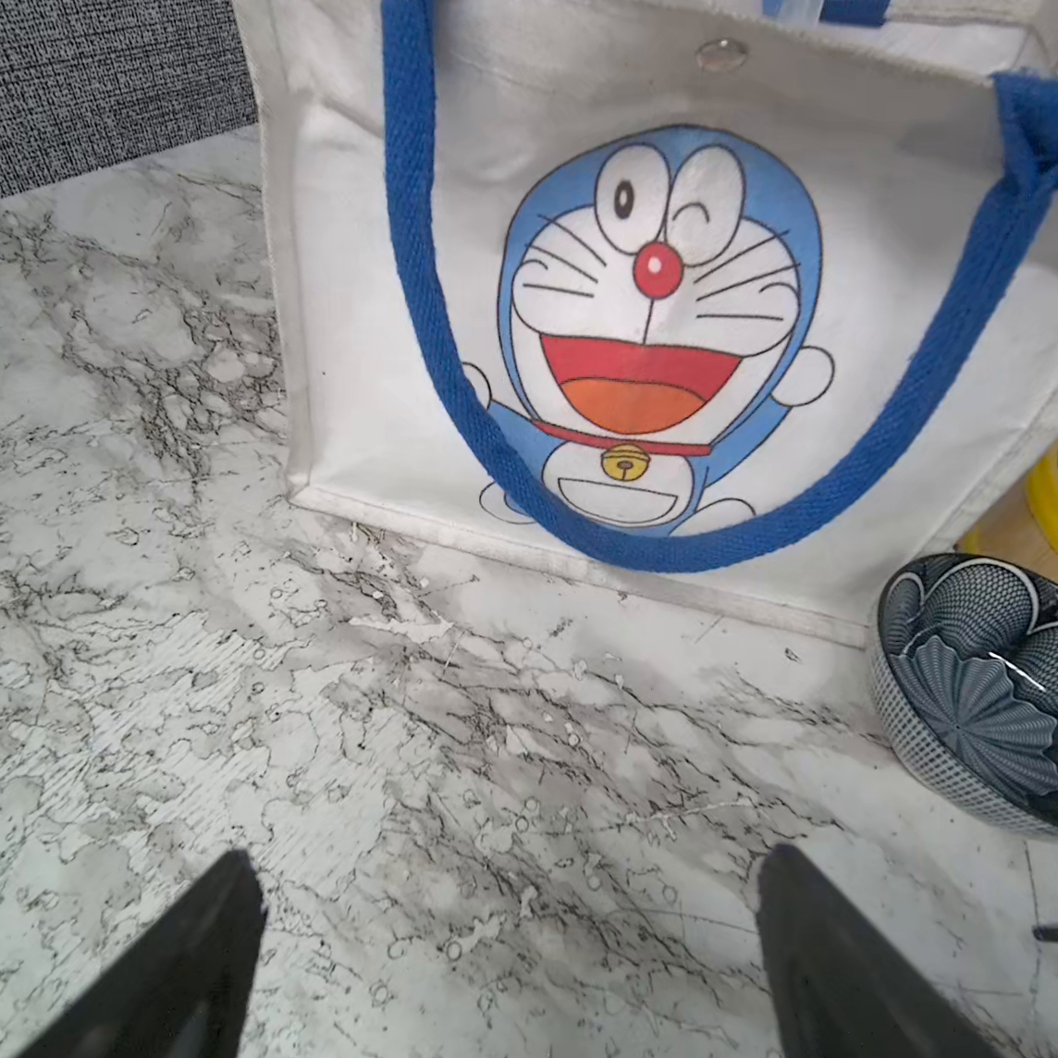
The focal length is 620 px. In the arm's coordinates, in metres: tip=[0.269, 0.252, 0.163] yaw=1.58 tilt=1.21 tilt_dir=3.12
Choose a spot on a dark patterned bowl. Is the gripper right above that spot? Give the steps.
Dark patterned bowl: pixel (1033, 714)
Where the gripper would land: (470, 1034)
Offset right in the picture ≈ 0.244 m
Offset up in the picture ≈ 0.109 m
Picture right, in the arm's axes = (cos(yaw), sin(yaw)) = (cos(1.58), sin(1.58)) = (-0.009, 1.000)
Picture up, in the arm's axes = (-sin(yaw), cos(yaw)) = (-1.000, -0.009)
Move = offset right * picture right + offset up * picture up = 0.244 * (-0.009, 1.000) + 0.109 * (-1.000, -0.009) = (-0.111, 0.243) m
New position = tip + move = (0.269, 0.252) + (-0.111, 0.243) = (0.158, 0.495) m
Length of the move = sqrt((-0.111)^2 + 0.243^2) = 0.267 m
Lined up (within 0.02 m)? 0.267 >= 0.02, so no
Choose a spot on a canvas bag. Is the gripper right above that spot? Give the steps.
Canvas bag: pixel (712, 279)
Where the gripper would land: (470, 1034)
Offset right in the picture ≈ 0.066 m
Offset up in the picture ≈ 0.175 m
Picture right, in the arm's axes = (cos(yaw), sin(yaw)) = (cos(1.58), sin(1.58)) = (-0.009, 1.000)
Picture up, in the arm's axes = (-sin(yaw), cos(yaw)) = (-1.000, -0.009)
Move = offset right * picture right + offset up * picture up = 0.066 * (-0.009, 1.000) + 0.175 * (-1.000, -0.009) = (-0.176, 0.064) m
New position = tip + move = (0.269, 0.252) + (-0.176, 0.064) = (0.093, 0.316) m
Length of the move = sqrt((-0.176)^2 + 0.064^2) = 0.187 m
Lined up (within 0.02 m)? 0.187 >= 0.02, so no
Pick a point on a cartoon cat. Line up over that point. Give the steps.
Cartoon cat: pixel (663, 244)
Where the gripper would land: (470, 1034)
Offset right in the picture ≈ 0.047 m
Offset up in the picture ≈ 0.178 m
Picture right, in the arm's axes = (cos(yaw), sin(yaw)) = (cos(1.58), sin(1.58)) = (-0.009, 1.000)
Picture up, in the arm's axes = (-sin(yaw), cos(yaw)) = (-1.000, -0.009)
Move = offset right * picture right + offset up * picture up = 0.047 * (-0.009, 1.000) + 0.178 * (-1.000, -0.009) = (-0.178, 0.045) m
New position = tip + move = (0.269, 0.252) + (-0.178, 0.045) = (0.091, 0.297) m
Length of the move = sqrt((-0.178)^2 + 0.045^2) = 0.184 m
Already lined up (within 0.02 m)? 0.184 >= 0.02, so no
